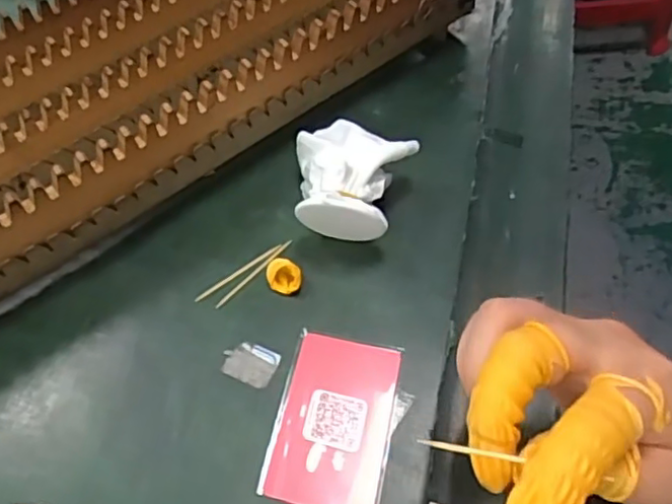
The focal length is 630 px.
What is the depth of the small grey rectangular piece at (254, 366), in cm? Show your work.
Edge pixels: (224, 352), (274, 374)
Real span ≈ 3.0 cm
Span in pixels = √((274 − 224)² + (374 − 352)²) = 55 px
Distance from the camera = focal length × real span / span in pixels = 630 × 3.0 / 55 = 34.4 cm
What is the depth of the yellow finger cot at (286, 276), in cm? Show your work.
Edge pixels: (284, 257), (284, 296)
Real span ≈ 2.3 cm
Span in pixels = 296 − 257 = 39 px
Distance from the camera = focal length × real span / span in pixels = 630 × 2.3 / 39 = 37.2 cm
